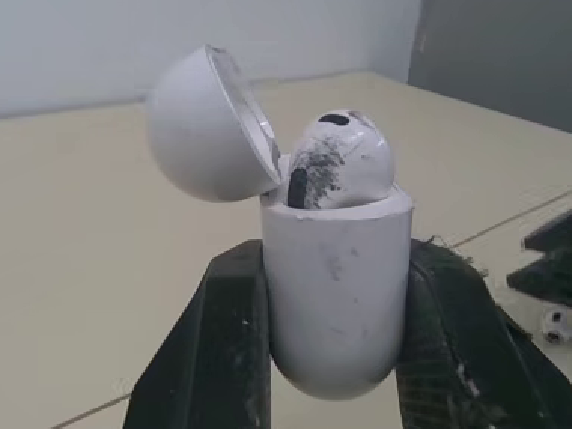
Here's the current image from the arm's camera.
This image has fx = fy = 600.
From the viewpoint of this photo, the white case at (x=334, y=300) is 3 inches away.
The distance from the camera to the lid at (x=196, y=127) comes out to 3 inches.
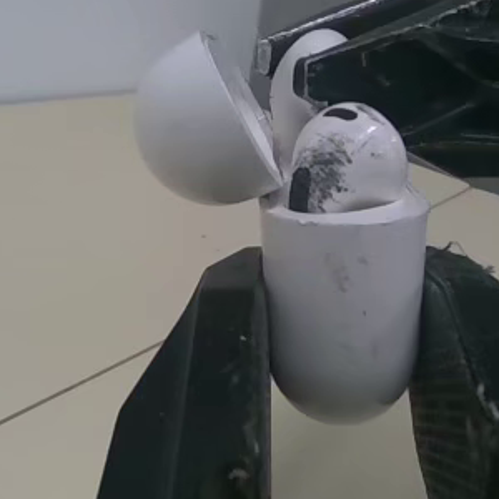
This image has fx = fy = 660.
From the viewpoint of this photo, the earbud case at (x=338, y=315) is 3 inches away.
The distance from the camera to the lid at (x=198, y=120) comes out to 3 inches.
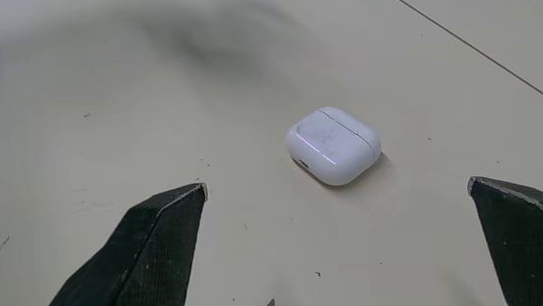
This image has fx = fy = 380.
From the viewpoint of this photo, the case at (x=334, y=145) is 8 inches away.
